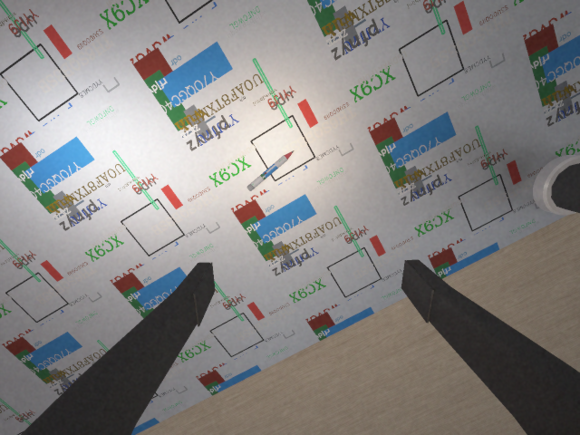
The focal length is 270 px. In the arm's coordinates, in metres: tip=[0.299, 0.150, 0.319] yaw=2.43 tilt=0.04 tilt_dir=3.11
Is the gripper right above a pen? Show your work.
Pen: pixel (269, 171)
Going straight down, the gripper lands at: (287, 181)
Gap right in the picture ≈ -0.026 m
Gap up in the picture ≈ 0.016 m
Picture right, in the arm's axes = (cos(yaw), sin(yaw)) = (cos(2.43), sin(2.43)) = (-0.757, 0.653)
Picture up, in the arm's axes = (-sin(yaw), cos(yaw)) = (-0.653, -0.757)
Move = gap right × picture right + gap up × picture up = -0.026 × (-0.757, 0.653) + 0.016 × (-0.653, -0.757) = (0.009, -0.029) m
Goal = tip + move = (0.299, 0.150) + (0.009, -0.029) = (0.308, 0.121) m
Length of the move = √(0.009² + (-0.029)²) = 0.030 m
Lined up (within 0.02 m)? 0.030 ≥ 0.02, so no
